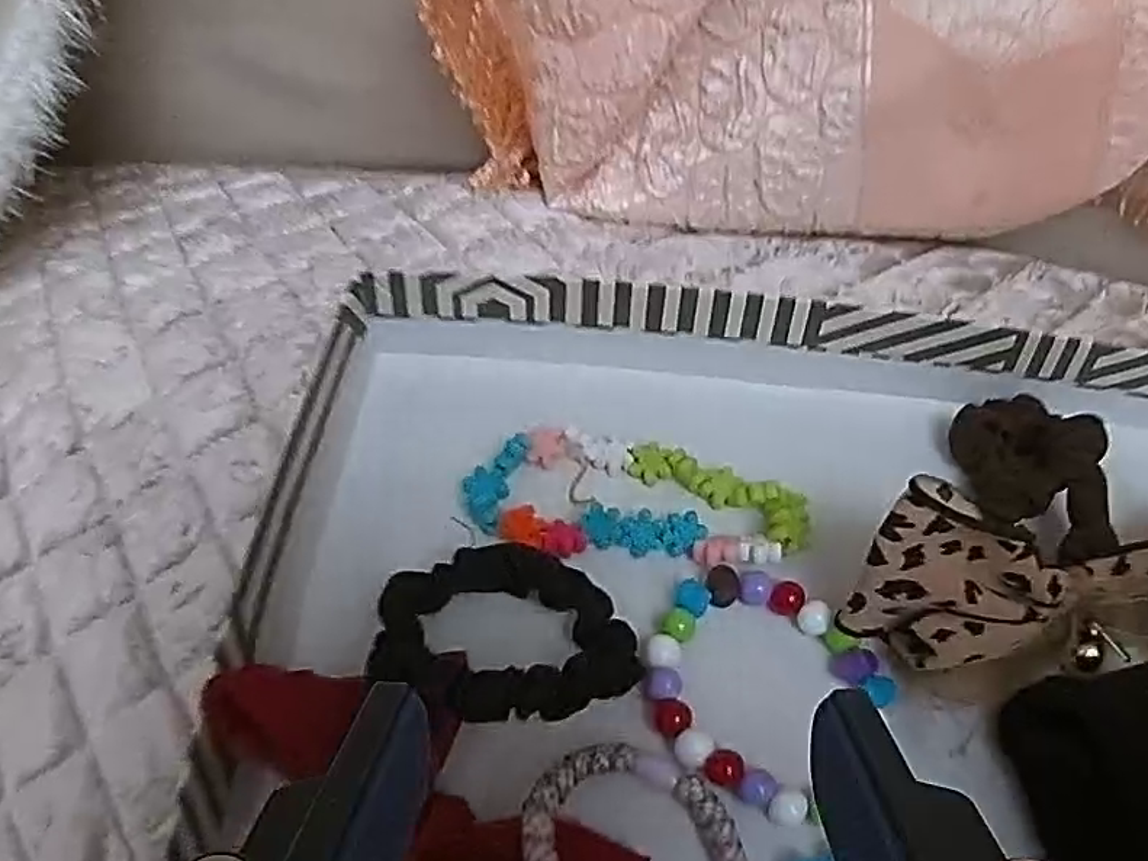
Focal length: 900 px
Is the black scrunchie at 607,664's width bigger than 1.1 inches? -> yes
